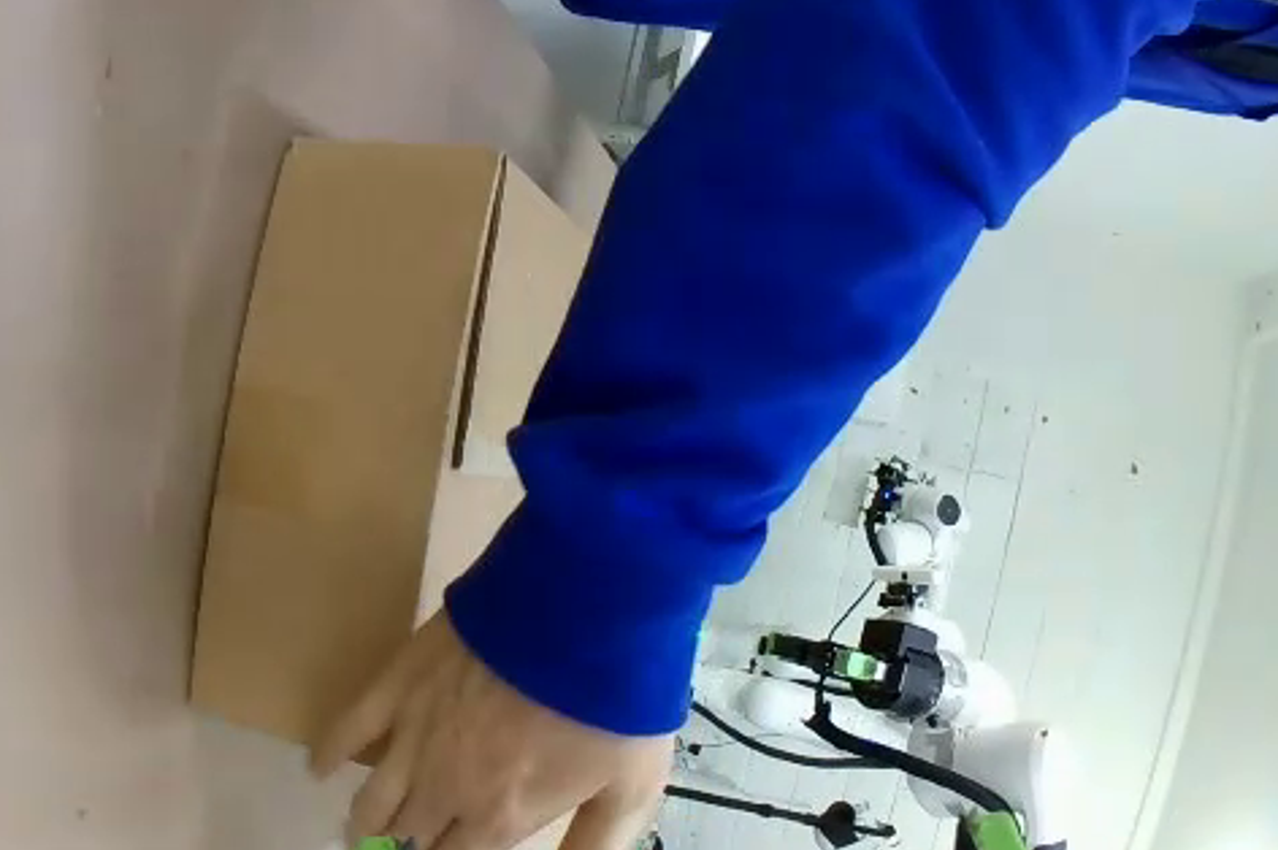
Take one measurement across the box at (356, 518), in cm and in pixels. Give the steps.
Actual size ≈ 24.2 cm
Edge pixels: (301, 739), (449, 148)
Size in pixels = √((449 - 301)² + (739 - 148)²) = 609 px
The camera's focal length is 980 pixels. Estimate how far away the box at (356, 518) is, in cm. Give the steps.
Distance = focal length × actual size / size in pixels = 980 × 24.2 / 609 = 38.9 cm
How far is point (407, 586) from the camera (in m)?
0.369
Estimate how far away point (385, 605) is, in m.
0.372
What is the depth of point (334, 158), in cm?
36.7
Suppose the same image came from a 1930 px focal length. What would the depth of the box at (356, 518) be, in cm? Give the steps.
Distance = focal length × actual size / size in pixels = 1930 × 24.2 / 609 = 76.7 cm
